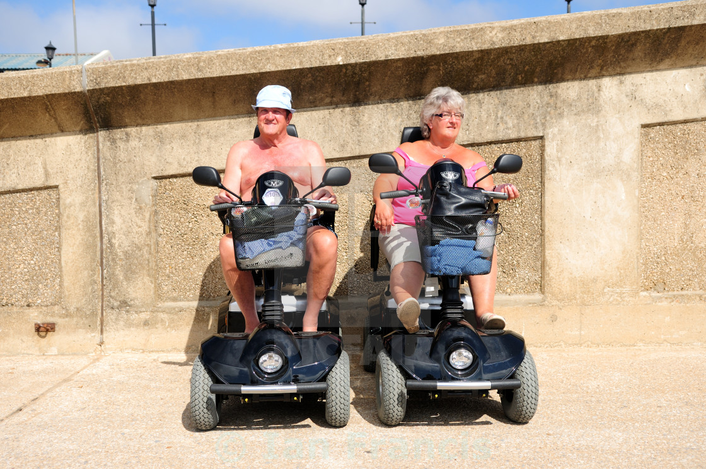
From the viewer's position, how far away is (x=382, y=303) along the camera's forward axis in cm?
368

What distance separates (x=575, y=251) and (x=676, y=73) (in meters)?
1.41

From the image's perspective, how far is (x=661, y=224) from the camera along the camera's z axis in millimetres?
4281

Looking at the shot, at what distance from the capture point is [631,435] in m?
2.64

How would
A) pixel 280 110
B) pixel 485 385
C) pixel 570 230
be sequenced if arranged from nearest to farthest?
1. pixel 485 385
2. pixel 280 110
3. pixel 570 230

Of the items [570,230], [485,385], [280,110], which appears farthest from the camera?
[570,230]

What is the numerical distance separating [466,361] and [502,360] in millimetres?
177

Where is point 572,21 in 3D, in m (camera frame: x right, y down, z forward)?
(1.48, -1.44, 4.10)

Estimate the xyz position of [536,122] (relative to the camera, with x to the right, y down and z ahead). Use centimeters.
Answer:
(130, -79, 430)

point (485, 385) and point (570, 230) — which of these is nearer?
point (485, 385)

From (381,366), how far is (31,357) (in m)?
2.99

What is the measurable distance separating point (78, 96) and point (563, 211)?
3569 mm

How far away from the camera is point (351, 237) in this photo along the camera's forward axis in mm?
4543

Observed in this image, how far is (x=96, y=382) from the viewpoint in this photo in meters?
3.75

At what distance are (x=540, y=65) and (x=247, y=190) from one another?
7.30 ft

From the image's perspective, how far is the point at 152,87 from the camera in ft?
14.2

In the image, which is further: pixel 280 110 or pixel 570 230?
pixel 570 230

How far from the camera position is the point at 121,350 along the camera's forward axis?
14.9ft

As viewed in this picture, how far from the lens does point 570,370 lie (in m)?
3.76

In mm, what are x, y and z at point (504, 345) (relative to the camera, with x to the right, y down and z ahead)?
(707, 519, 2826)

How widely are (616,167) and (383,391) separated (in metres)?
2.52

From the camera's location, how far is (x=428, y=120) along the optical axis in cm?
372

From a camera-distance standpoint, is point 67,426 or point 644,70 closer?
point 67,426
